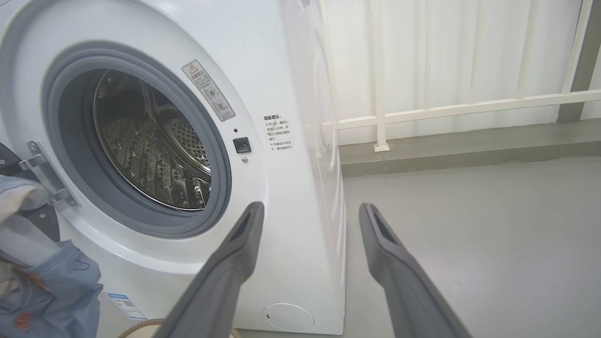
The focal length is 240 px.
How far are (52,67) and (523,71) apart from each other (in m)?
1.520

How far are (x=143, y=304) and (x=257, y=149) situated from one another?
54.7cm

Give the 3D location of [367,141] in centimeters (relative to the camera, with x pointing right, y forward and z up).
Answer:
(36.3, 131.2, 14.9)

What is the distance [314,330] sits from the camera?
49.6cm

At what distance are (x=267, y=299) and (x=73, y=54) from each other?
511 mm

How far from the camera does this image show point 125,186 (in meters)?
0.531

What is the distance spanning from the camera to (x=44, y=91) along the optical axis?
381 mm

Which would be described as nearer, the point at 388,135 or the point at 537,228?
the point at 537,228

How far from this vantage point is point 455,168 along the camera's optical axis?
3.478ft

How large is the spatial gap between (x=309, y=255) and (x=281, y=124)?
0.736 feet

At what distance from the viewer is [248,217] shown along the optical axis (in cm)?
9.7

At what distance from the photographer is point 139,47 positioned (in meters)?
0.325

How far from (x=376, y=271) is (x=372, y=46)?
120.7cm

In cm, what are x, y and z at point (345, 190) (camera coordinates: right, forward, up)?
(20.7, 109.8, -10.0)

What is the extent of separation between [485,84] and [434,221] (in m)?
0.738

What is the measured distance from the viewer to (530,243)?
0.620m

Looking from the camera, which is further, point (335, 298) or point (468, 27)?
point (468, 27)

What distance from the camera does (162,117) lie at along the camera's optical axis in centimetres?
78.1

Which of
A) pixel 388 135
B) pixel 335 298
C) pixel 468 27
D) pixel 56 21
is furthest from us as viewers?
pixel 388 135

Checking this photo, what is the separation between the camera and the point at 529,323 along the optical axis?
439 mm

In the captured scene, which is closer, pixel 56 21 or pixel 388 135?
pixel 56 21

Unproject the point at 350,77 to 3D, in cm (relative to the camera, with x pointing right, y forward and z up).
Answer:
(23.9, 117.4, 42.9)

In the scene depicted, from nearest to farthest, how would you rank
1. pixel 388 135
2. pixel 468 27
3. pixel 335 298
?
pixel 335 298, pixel 468 27, pixel 388 135
